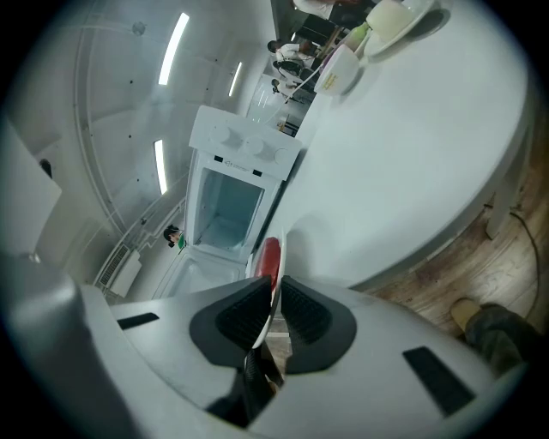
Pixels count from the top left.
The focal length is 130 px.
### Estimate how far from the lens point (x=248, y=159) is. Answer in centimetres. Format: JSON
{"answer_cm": 26.0}

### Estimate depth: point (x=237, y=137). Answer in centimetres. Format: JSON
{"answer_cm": 23.3}

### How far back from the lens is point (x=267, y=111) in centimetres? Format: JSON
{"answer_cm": 373.5}

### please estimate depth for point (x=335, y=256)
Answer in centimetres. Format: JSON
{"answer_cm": 9.7}

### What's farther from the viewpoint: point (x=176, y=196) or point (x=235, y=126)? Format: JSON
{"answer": "point (x=176, y=196)"}

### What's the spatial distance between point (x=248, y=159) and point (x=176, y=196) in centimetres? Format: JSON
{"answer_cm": 431.9}

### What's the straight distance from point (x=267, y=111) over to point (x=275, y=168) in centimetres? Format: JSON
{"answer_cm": 486.3}

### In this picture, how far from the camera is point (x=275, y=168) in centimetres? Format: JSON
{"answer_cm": 27.2}

